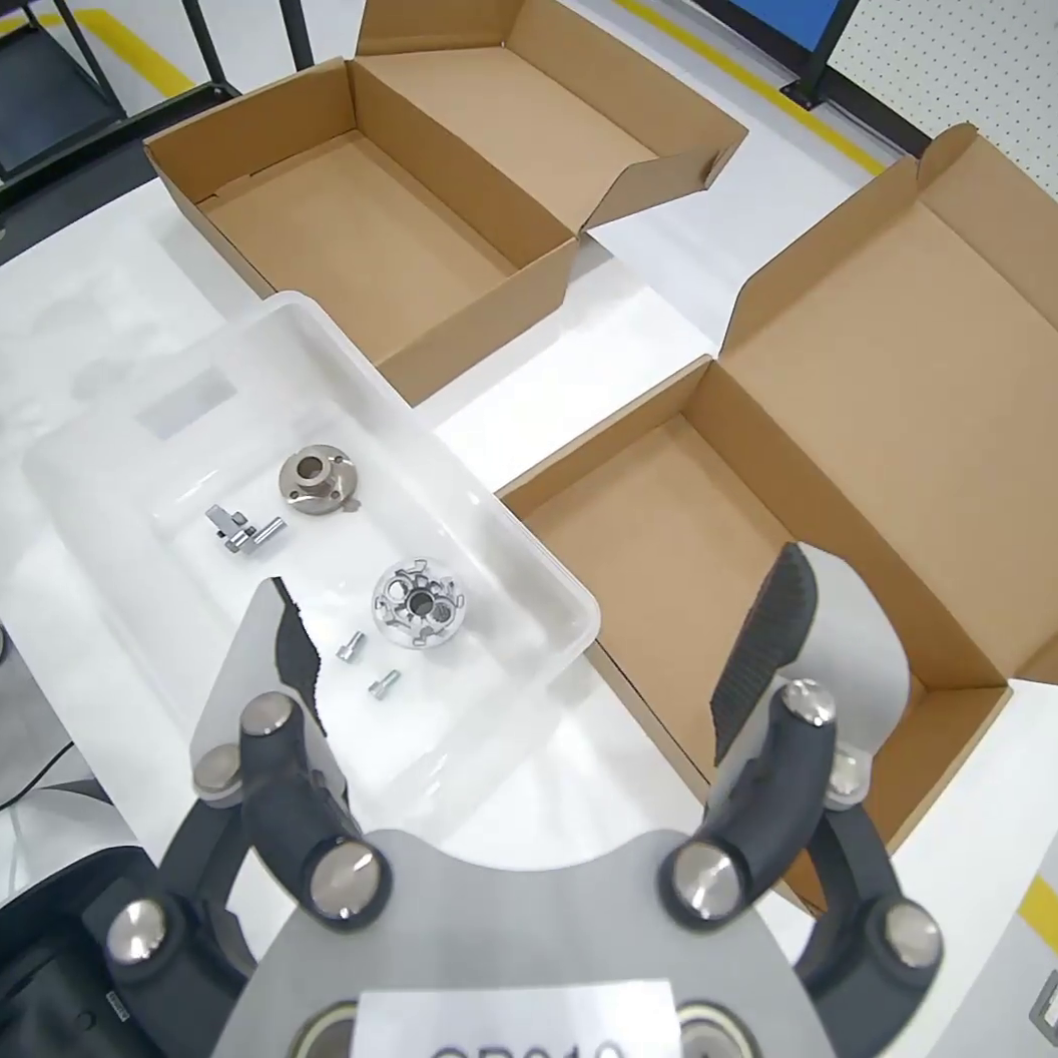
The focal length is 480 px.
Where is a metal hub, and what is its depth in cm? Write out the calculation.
Location: (316, 479)
Edges: (279, 479), (357, 479)
Apparent span = 357 - 279 = 78 px
Actual span: about 5.5 cm
Depth = focal length * actual span / apparent span = 480 * 5.5 / 78 = 33.8 cm
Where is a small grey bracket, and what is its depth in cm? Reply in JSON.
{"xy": [235, 530], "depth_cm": 33.2}
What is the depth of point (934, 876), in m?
0.327
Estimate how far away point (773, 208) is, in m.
1.348
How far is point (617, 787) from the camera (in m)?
0.329
